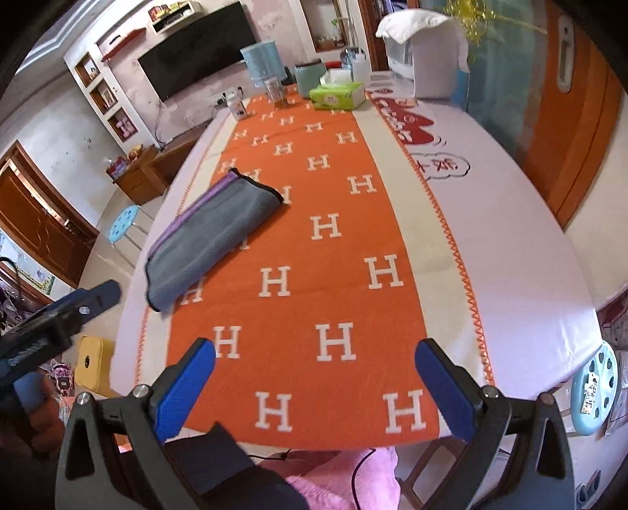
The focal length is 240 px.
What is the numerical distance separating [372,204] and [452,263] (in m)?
0.155

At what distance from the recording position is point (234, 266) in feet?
1.193

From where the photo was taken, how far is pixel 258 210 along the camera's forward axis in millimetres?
381

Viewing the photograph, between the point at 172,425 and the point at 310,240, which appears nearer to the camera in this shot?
the point at 172,425

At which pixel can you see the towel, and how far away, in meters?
(212, 239), 0.387 meters

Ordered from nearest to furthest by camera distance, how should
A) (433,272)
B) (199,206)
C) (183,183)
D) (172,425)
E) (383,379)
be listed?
1. (172,425)
2. (383,379)
3. (433,272)
4. (199,206)
5. (183,183)

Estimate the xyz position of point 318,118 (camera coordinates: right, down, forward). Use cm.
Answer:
(0.9, -41.4, 56.3)

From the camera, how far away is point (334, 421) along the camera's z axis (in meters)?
0.224

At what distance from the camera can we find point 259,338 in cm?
29.4

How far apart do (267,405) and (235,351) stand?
8.3 centimetres

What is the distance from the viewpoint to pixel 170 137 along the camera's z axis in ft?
6.580

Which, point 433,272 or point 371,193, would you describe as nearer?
point 433,272

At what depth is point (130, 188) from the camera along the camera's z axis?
193.9cm

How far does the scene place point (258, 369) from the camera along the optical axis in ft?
0.896

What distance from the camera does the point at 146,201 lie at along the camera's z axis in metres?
2.144

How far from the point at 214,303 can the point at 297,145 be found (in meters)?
0.395

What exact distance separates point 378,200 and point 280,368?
0.286m

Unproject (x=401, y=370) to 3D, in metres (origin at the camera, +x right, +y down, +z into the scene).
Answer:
(0.095, 0.110, 0.236)
